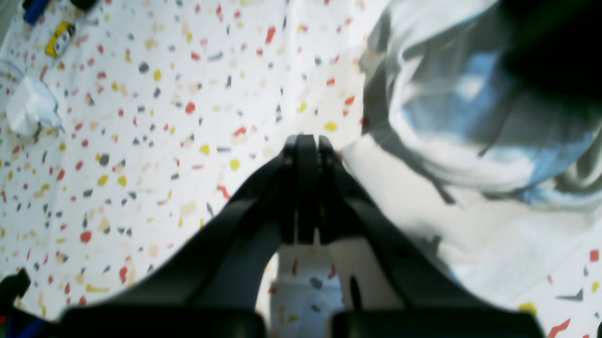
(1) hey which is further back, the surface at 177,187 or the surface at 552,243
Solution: the surface at 177,187
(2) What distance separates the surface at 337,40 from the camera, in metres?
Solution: approx. 0.244m
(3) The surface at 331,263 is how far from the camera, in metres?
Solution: approx. 0.213m
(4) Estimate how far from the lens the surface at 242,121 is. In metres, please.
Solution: approx. 0.253m
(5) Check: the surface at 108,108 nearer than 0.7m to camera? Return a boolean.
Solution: true
